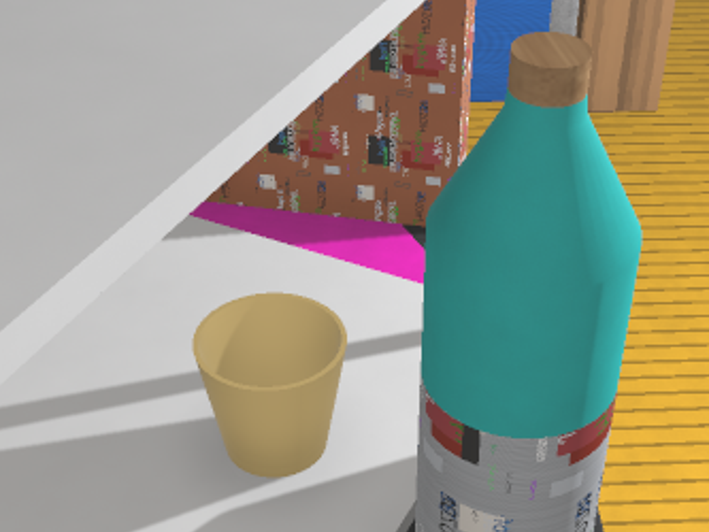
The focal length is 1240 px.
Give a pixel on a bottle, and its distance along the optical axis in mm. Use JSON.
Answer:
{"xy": [520, 364], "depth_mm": 490}

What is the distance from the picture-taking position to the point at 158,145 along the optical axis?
37.7 centimetres

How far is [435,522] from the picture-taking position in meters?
0.57

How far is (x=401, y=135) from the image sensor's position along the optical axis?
2.864ft

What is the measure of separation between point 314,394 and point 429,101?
281 millimetres

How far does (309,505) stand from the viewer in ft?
2.21

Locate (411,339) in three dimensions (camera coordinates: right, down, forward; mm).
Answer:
(37, 47, 787)

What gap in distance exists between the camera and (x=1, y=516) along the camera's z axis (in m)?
0.67

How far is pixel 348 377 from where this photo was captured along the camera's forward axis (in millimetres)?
758

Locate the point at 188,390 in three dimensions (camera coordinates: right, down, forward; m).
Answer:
(-0.100, 0.075, 0.749)

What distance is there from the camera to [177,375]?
2.495ft

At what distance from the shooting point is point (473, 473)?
0.53m
